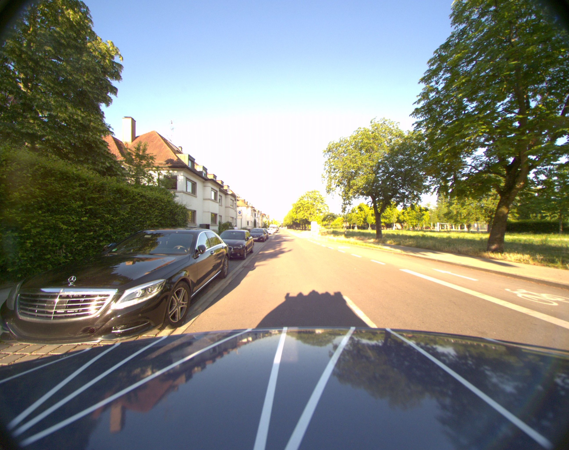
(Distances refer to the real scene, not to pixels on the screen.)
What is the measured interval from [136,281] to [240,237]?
8.43 metres

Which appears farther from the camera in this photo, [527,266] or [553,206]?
[553,206]

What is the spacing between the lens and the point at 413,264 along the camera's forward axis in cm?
818

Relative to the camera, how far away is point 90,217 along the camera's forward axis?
6.03 metres

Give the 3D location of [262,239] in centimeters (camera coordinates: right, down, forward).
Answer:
(-240, 123, 2055)

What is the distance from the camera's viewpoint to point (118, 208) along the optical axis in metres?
7.24

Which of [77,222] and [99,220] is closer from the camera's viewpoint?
[77,222]

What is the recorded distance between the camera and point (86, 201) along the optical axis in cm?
578

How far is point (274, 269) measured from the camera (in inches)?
316

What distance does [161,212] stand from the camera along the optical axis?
963cm

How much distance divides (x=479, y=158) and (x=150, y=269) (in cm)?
1593

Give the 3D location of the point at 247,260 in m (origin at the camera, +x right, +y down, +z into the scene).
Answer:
(-1.96, 1.70, 10.27)

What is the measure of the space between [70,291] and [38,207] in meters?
3.99

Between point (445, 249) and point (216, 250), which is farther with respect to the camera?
point (445, 249)

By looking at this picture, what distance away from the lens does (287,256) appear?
11220 mm

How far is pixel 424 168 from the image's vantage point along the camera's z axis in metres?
14.0

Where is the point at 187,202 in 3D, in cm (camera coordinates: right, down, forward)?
(-950, -236, 1931)

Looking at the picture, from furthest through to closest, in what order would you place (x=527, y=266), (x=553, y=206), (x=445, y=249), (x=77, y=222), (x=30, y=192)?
1. (x=553, y=206)
2. (x=445, y=249)
3. (x=527, y=266)
4. (x=77, y=222)
5. (x=30, y=192)

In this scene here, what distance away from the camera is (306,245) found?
17.9 meters

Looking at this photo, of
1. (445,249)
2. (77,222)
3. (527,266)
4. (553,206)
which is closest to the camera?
(77,222)

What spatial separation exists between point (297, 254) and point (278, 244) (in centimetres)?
727

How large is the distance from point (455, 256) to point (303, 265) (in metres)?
7.29

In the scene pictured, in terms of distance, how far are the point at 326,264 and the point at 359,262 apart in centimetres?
159
